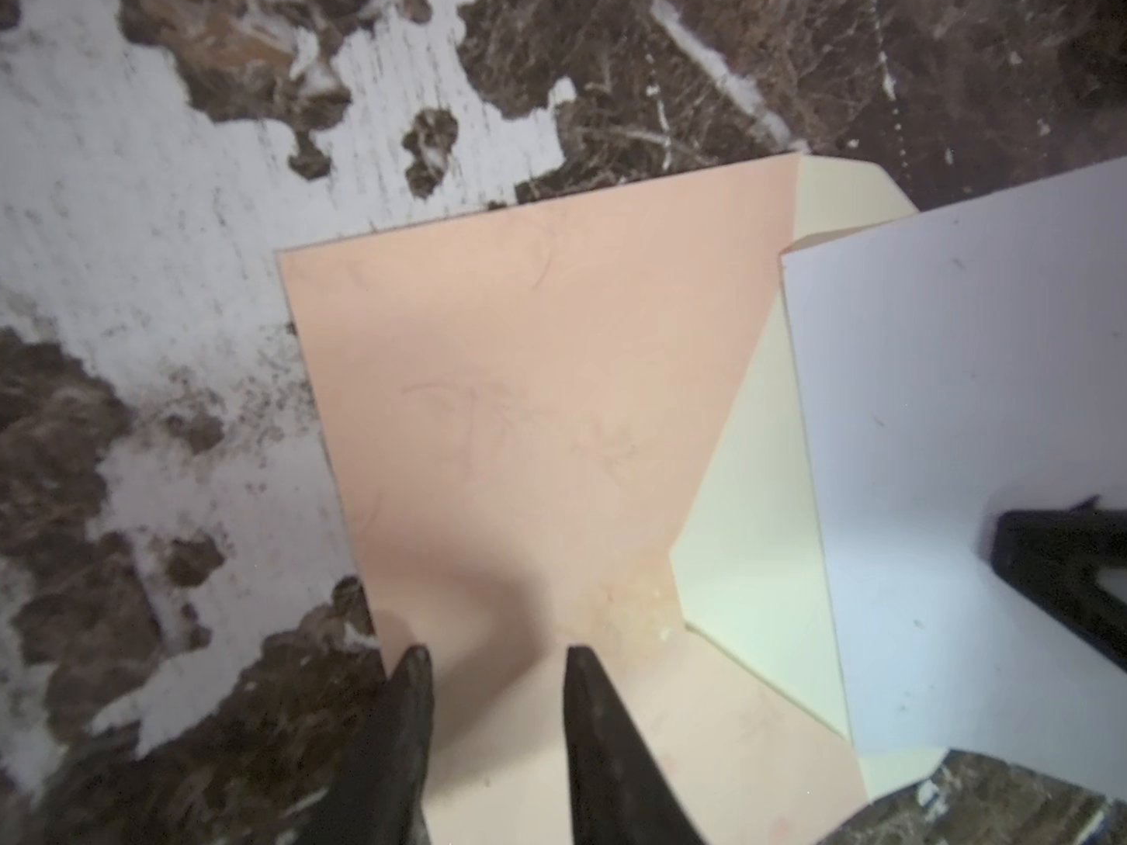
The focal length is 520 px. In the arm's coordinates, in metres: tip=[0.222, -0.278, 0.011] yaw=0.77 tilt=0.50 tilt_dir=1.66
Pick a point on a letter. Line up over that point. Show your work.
Letter: pixel (1019, 397)
Going straight down, the gripper lands at: (479, 657)
Offset right in the image: about 0.116 m
Offset up in the image: about 0.045 m
Image right, in the arm's axes = (cos(yaw), sin(yaw)) = (cos(0.77), sin(0.77)) = (0.718, 0.696)
Image up, in the arm's axes = (-sin(yaw), cos(yaw)) = (-0.696, 0.718)
Move = offset right * image right + offset up * image up = 0.116 * (0.718, 0.696) + 0.045 * (-0.696, 0.718) = (0.052, 0.113) m
New position = tip + move = (0.222, -0.278) + (0.052, 0.113) = (0.274, -0.165) m
Distance to move = sqrt(0.052^2 + 0.113^2) = 0.124 m
Lined up before the move (within 0.02 m)? 0.124 >= 0.02, so no
